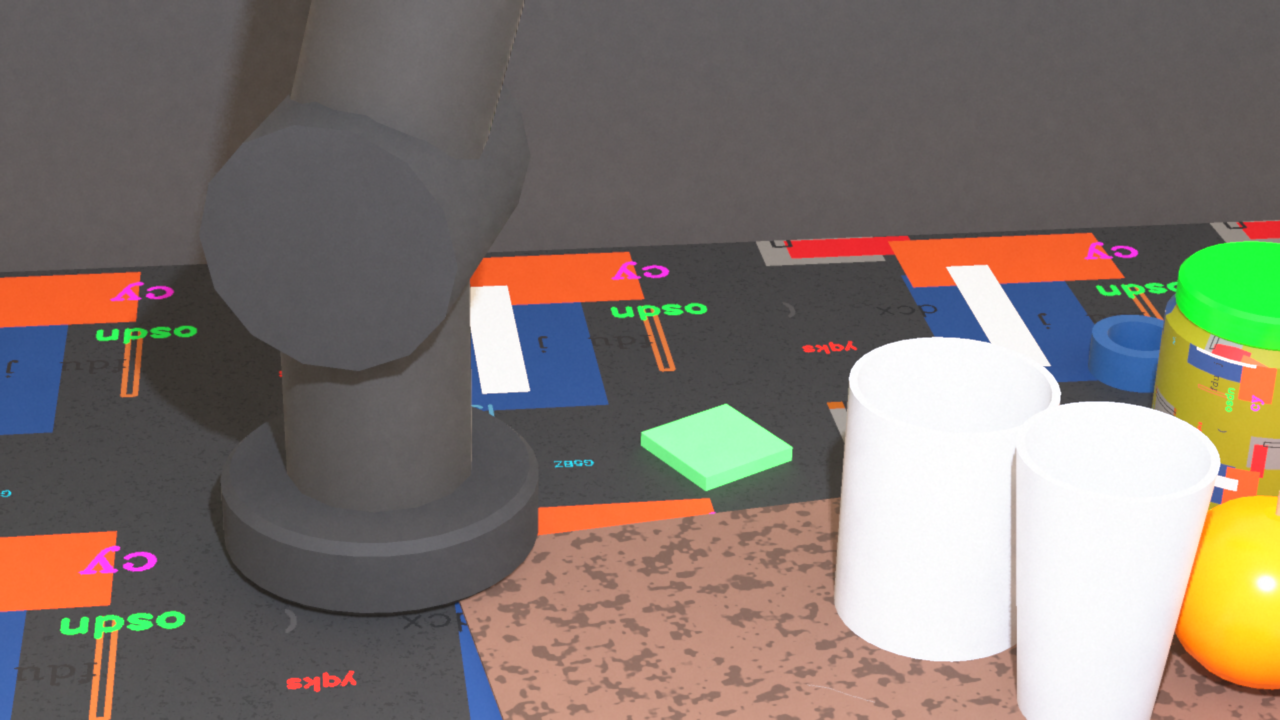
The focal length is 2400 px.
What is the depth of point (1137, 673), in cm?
90.1
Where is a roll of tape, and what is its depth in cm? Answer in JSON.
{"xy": [1126, 352], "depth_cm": 117.0}
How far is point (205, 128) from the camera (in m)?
1.39
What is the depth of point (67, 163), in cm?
138.6
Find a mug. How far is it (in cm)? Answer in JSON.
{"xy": [934, 496], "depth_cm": 93.0}
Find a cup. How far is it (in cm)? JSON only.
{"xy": [1103, 554], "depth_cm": 86.8}
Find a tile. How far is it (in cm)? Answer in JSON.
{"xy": [716, 447], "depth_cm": 110.3}
